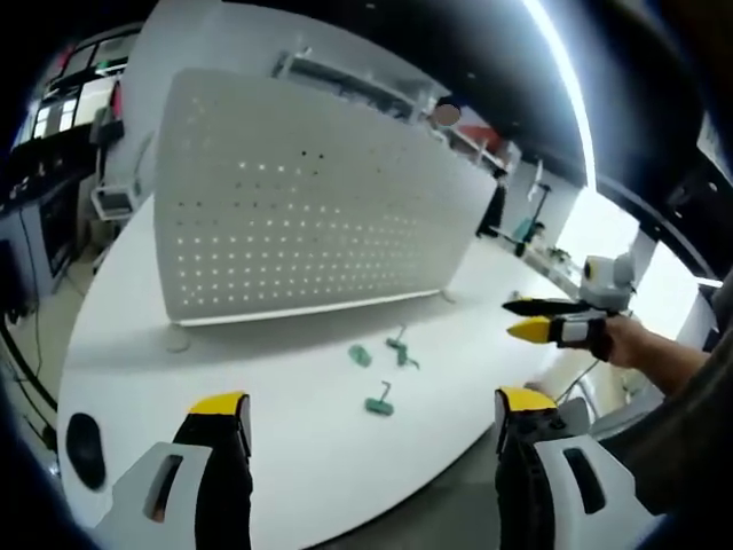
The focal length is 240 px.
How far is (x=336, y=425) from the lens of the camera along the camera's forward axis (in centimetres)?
28.0

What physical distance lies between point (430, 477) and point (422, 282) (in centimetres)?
47.2

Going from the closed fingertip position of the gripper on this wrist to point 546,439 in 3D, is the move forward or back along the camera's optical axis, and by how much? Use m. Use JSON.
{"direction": "back", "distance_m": 0.069}

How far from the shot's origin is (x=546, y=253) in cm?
307.9

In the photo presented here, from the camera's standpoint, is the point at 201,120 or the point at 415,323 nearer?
the point at 201,120

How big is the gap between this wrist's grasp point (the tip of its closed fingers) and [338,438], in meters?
0.21

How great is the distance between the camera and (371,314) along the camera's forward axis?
520 millimetres

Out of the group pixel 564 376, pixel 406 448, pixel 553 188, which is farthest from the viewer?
pixel 553 188

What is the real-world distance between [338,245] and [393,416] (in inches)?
11.33

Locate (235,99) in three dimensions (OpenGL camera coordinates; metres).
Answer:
(-0.153, 0.206, -0.187)

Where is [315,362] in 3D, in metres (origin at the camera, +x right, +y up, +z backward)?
(-0.086, -0.131, -0.363)

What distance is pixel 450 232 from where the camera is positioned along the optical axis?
57.4 cm

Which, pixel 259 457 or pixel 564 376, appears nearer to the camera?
pixel 259 457

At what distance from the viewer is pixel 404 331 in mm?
504

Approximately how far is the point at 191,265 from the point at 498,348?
678mm

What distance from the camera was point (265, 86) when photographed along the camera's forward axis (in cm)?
19.7

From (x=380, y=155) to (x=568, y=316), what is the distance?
0.35 metres

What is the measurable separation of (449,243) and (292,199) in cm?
42.4

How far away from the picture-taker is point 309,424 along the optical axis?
26.9 centimetres

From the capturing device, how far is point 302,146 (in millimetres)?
274

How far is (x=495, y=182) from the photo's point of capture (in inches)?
22.39

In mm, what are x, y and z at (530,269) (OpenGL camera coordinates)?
(1276, 79, -1625)

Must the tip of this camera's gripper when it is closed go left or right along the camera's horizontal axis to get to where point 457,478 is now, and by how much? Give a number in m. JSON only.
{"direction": "right", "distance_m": 0.127}

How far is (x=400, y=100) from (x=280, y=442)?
9.892ft

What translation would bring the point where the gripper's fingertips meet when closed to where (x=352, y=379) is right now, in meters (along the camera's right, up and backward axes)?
(-0.025, -0.106, -0.233)

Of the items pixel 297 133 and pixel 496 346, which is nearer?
pixel 297 133

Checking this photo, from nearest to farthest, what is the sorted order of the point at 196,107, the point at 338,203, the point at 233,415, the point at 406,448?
1. the point at 233,415
2. the point at 196,107
3. the point at 406,448
4. the point at 338,203
